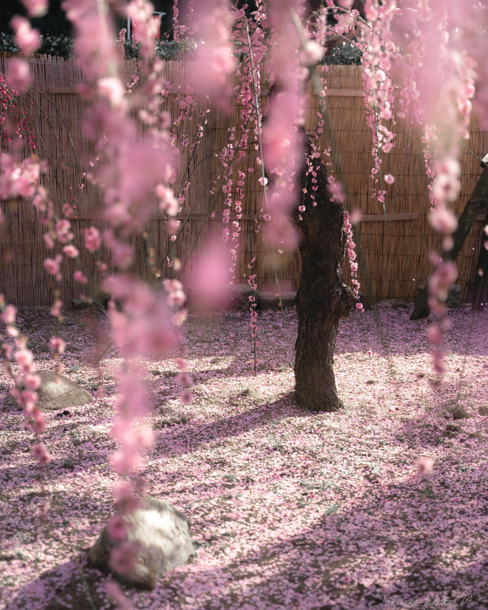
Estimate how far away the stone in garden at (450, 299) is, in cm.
462.9
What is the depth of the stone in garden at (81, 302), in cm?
439.8
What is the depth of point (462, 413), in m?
2.564
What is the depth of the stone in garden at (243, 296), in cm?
452.3
